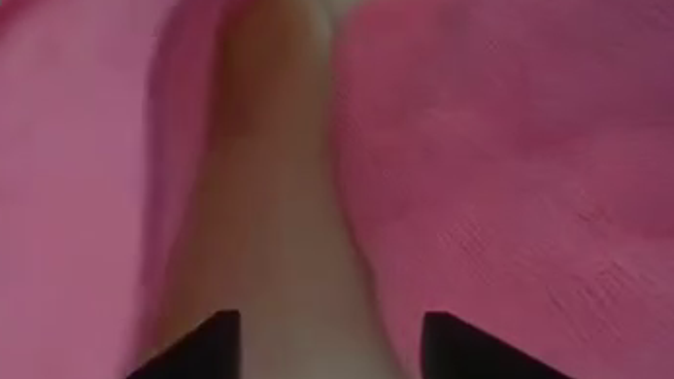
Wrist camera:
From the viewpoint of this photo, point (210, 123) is 27.7cm away.
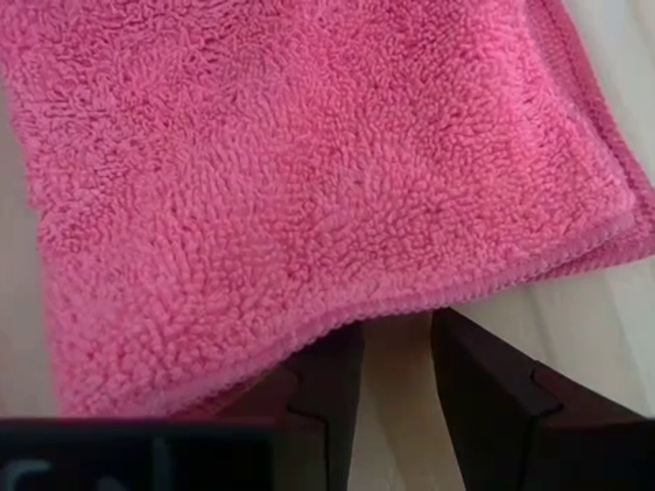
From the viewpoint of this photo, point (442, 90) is 12.0cm away.
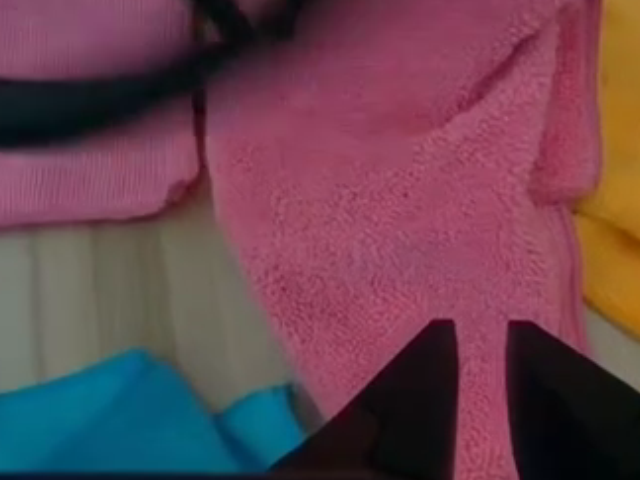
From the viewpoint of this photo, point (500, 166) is 17.9cm away.
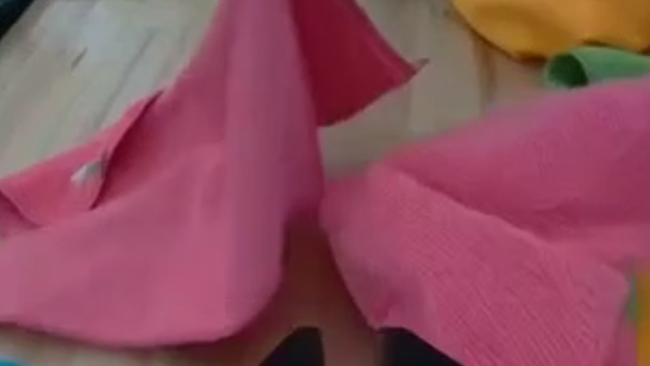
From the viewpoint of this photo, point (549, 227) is 26.6cm away.
